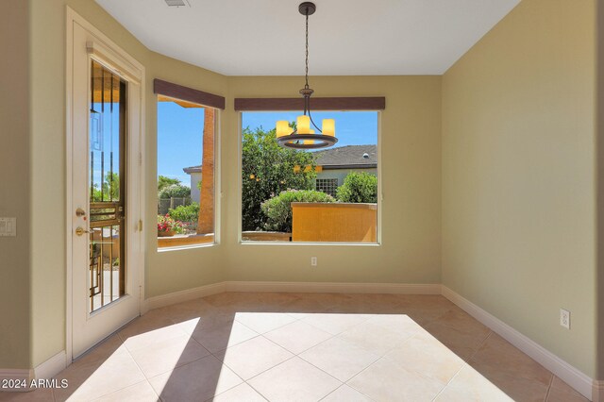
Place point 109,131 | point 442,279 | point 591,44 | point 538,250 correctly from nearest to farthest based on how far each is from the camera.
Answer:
point 591,44 < point 538,250 < point 109,131 < point 442,279

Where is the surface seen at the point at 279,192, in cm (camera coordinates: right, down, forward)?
(-30, -11, 387)

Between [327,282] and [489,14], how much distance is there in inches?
123

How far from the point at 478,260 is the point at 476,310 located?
50 cm

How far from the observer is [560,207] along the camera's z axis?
75.9 inches

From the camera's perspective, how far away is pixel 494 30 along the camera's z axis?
2559mm

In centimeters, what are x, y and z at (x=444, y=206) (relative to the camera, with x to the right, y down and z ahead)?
(174, 6, 347)

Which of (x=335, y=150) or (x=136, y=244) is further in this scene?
(x=335, y=150)

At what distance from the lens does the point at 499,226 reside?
251cm

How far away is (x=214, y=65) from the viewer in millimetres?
3297

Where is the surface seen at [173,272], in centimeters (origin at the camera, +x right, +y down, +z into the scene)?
(-143, 79, 315)

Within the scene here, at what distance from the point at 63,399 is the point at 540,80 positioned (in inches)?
148

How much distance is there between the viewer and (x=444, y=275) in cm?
345

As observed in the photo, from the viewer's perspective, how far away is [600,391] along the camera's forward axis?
1683mm

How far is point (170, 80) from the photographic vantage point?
3135 mm

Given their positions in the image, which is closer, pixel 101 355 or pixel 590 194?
pixel 590 194

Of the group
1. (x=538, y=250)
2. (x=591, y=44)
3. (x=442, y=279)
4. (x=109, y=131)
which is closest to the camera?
(x=591, y=44)

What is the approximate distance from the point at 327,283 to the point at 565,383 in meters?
2.21

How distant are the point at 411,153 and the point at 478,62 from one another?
112cm

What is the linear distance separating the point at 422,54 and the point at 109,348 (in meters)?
3.98

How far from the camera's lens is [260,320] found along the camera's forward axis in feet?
8.98

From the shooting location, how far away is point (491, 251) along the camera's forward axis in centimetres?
263

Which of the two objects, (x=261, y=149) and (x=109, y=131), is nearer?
(x=109, y=131)
